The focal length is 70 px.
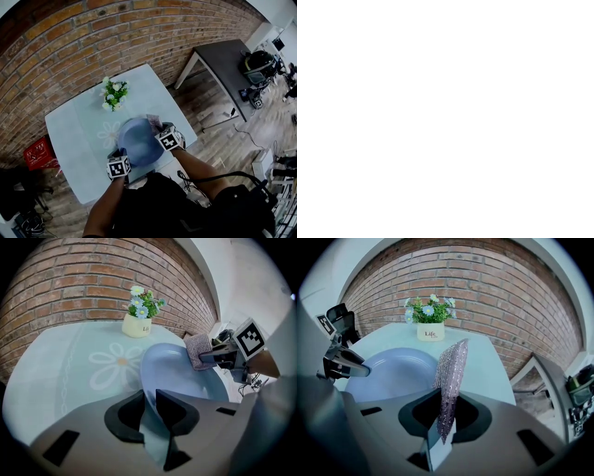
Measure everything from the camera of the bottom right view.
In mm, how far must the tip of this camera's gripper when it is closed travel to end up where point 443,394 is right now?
29

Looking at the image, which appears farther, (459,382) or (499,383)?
(499,383)

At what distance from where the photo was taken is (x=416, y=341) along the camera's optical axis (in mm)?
282

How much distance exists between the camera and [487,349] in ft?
0.95

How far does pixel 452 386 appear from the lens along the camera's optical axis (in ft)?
0.25

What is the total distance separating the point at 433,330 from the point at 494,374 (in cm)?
25.8

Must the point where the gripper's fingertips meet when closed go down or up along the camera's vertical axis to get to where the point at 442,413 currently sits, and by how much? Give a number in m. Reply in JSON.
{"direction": "down", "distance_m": 0.020}

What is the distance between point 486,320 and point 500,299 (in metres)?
0.15

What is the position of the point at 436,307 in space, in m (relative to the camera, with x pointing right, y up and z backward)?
(-0.033, 0.161, -0.210)

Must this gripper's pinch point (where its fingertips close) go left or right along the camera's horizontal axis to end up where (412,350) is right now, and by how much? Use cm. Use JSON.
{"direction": "left", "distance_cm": 8.5}

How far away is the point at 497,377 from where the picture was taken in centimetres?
17.6

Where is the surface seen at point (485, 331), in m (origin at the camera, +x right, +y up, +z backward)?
(0.255, 0.157, -0.413)

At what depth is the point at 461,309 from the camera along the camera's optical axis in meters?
0.37

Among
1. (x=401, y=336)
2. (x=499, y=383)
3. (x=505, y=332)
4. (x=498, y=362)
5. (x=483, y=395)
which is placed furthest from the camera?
(x=505, y=332)

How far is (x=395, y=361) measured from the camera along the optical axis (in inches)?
6.95

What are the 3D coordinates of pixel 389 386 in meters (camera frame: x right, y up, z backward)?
(-0.131, -0.073, -0.128)

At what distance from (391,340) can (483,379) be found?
404 mm

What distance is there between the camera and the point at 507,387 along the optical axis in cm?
15.1

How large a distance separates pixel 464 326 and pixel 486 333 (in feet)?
0.51

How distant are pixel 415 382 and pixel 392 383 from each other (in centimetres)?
5.9

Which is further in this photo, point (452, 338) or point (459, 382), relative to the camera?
point (452, 338)

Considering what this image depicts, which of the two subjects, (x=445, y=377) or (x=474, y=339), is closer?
(x=445, y=377)

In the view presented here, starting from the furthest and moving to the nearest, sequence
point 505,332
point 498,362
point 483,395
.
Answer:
point 505,332, point 498,362, point 483,395

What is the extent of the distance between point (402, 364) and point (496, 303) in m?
0.53

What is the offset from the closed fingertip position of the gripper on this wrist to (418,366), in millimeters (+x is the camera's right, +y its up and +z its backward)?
(-63, 25, -64)

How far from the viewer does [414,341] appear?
0.28 m

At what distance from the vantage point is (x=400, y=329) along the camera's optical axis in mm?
387
